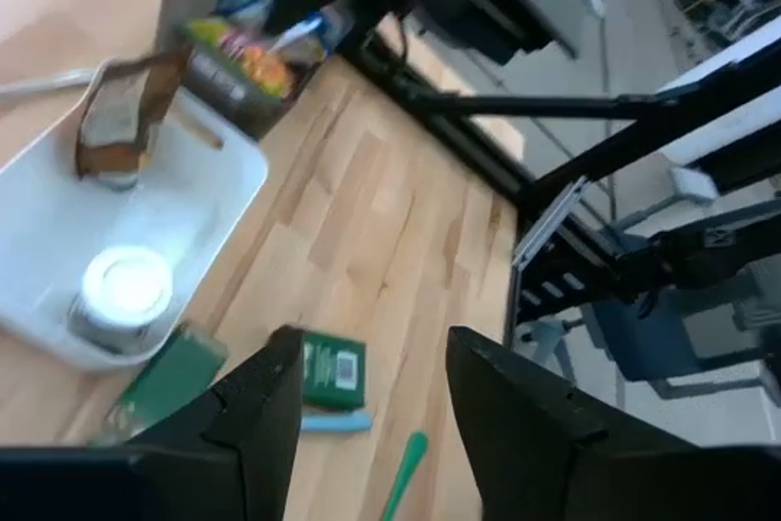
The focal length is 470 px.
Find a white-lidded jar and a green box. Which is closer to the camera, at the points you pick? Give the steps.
White-lidded jar: pixel (126, 282), depth: about 24.5 cm
Green box: pixel (336, 355), depth: about 40.0 cm
Depths: 24.5 < 40.0
Closer: white-lidded jar
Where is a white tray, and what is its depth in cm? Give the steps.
Position in the image: (7, 243)
Edges: (12, 159), (203, 277)
Apparent size = sqrt((203 - 12)^2 + (277 - 159)^2) = 225 px
Real size: about 15.4 cm
Distance from the camera = focal length * real size / apparent size = 470 * 15.4 / 225 = 32.2 cm
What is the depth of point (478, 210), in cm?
65.5
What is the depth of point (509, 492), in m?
0.077
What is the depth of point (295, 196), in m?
0.480
